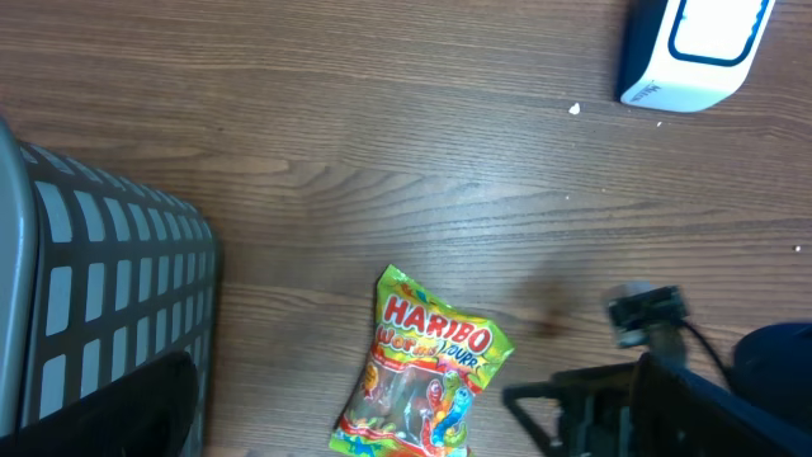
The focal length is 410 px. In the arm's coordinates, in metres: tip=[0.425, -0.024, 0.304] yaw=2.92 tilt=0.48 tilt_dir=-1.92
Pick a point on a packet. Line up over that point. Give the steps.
Packet: pixel (440, 349)
Where the gripper would land: (386, 270)
Error right in the picture ≈ 0.050 m
Error up in the picture ≈ -0.070 m
Picture right, in the arm's axes = (cos(yaw), sin(yaw)) = (cos(2.92), sin(2.92)) = (-0.976, 0.220)
Picture up, in the arm's axes = (-sin(yaw), cos(yaw)) = (-0.220, -0.976)
Move = error right * picture right + error up * picture up = 0.050 * (-0.976, 0.220) + (-0.070) * (-0.220, -0.976) = (-0.033, 0.079) m
Target = tip + move = (0.425, -0.024) + (-0.033, 0.079) = (0.392, 0.055) m
Length of the move = sqrt((-0.033)^2 + 0.079^2) = 0.086 m
Lined up before moving (within 0.02 m)? 0.086 >= 0.02, so no
